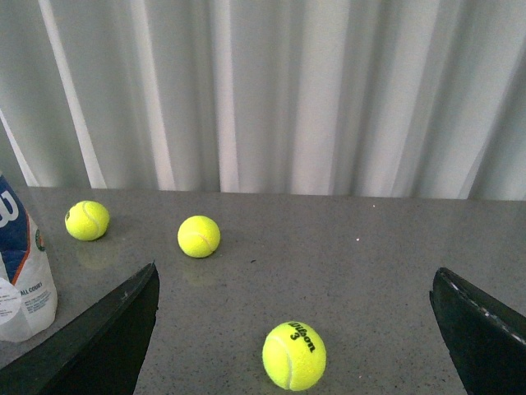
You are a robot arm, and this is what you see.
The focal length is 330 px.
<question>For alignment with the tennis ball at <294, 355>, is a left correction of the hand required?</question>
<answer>No.</answer>
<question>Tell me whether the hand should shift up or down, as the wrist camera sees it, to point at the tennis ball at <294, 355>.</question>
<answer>down</answer>
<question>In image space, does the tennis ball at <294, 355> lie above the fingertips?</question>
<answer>No.</answer>
